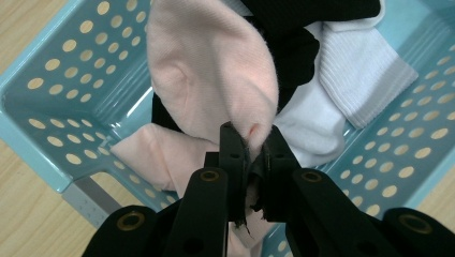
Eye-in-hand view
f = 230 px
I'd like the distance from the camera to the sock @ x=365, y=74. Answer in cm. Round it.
The camera is 20 centimeters from the sock @ x=365, y=74.
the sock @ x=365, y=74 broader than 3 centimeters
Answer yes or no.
Yes
